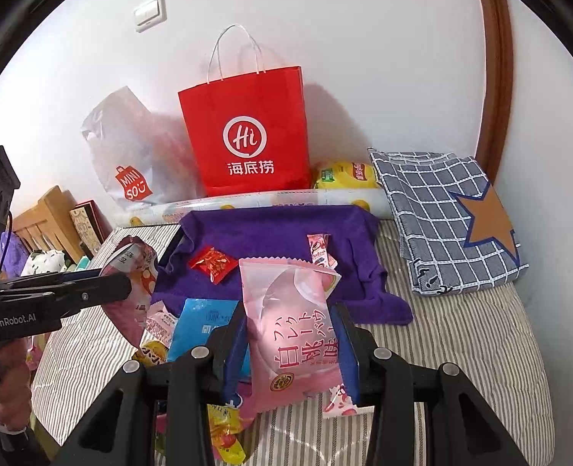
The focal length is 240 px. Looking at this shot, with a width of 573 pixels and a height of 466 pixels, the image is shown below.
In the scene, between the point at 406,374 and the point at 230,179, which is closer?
the point at 406,374

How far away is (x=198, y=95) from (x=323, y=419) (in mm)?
512

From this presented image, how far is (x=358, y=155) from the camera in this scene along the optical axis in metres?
0.518

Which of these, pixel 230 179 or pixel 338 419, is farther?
pixel 230 179

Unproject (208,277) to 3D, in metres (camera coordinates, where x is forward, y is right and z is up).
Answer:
(0.348, -0.122, -0.068)

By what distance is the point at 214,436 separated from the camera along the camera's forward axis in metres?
0.141

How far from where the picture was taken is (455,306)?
10.33 inches

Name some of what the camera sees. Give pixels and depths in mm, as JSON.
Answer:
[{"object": "pink packet", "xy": [296, 332], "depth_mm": 88}]

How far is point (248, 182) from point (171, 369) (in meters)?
0.437

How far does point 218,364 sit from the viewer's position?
0.068 meters

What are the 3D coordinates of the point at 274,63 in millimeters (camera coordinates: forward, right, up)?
(402, -26, 358)

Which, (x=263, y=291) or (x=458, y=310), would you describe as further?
(x=458, y=310)

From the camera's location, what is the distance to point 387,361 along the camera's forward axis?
6.7cm

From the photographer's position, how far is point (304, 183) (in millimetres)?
457

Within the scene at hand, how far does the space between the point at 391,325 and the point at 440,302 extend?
87mm

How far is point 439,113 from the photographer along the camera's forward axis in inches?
16.33

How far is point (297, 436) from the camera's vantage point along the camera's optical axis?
17.1cm

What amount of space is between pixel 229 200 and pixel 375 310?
0.321 metres
